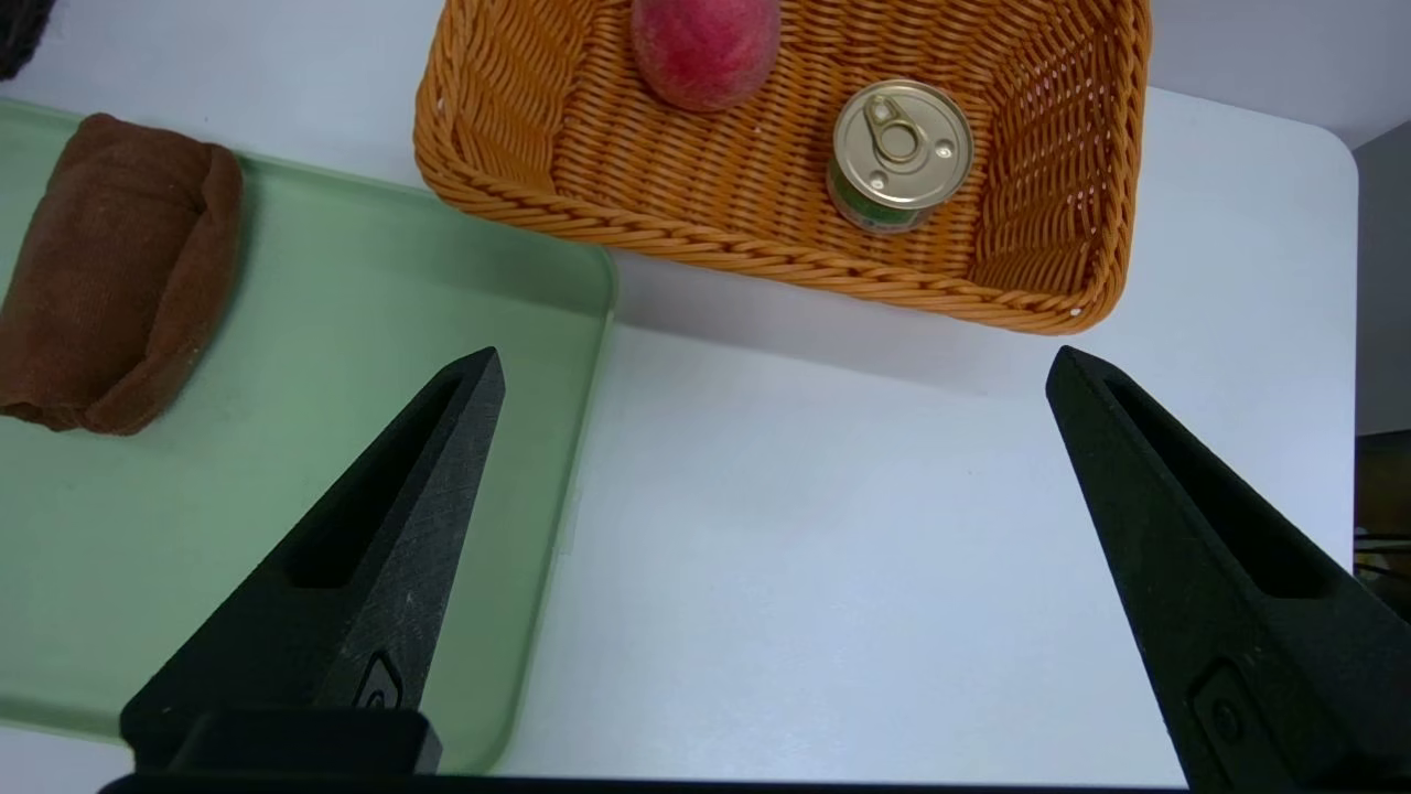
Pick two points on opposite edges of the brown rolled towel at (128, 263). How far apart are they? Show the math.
Real span ≈ 13.3 cm
Opposite edges: (73, 429), (172, 132)
Apparent span = √((172 - 73)² + (429 - 132)²) = 313 px
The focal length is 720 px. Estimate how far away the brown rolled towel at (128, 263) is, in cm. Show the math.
Distance from the camera = focal length · real span / apparent span = 720 · 13.3 / 313 = 30.6 cm
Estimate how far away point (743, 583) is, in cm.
34.2
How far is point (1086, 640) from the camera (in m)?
0.35
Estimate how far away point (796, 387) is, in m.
0.36
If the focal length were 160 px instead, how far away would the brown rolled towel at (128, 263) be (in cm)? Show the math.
Distance from the camera = focal length · real span / apparent span = 160 · 13.3 / 313 = 6.8 cm
